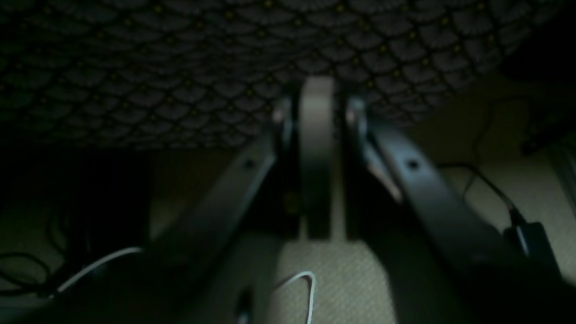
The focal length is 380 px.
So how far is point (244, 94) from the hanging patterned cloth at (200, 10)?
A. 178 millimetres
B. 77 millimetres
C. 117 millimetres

A

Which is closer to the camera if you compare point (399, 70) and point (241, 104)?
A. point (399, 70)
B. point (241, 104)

A

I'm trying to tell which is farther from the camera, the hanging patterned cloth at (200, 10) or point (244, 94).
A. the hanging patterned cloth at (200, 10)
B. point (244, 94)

B

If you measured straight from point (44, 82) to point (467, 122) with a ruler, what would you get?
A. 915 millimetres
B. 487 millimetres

A

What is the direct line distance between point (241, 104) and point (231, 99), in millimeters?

12 millimetres.

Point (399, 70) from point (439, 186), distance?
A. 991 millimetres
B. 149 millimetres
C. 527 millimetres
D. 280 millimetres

D

